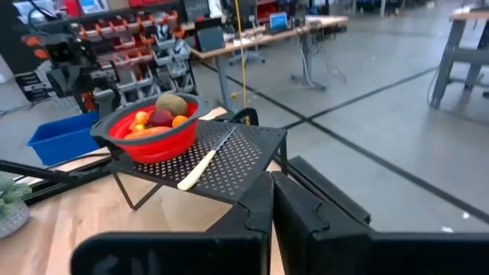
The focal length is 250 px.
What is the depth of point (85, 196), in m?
0.650
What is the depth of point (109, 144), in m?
0.702
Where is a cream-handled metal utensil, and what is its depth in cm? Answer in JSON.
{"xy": [187, 182], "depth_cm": 41.1}
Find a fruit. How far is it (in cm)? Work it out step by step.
Location: (170, 102)
Opposite edges: (158, 99), (187, 109)
Size in pixels = sqrt((187 - 158)^2 + (109 - 99)^2) = 31 px
Physical size: about 6.8 cm
Distance = focal length * physical size / size in pixels = 250 * 6.8 / 31 = 54.8 cm
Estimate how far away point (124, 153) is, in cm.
53.7
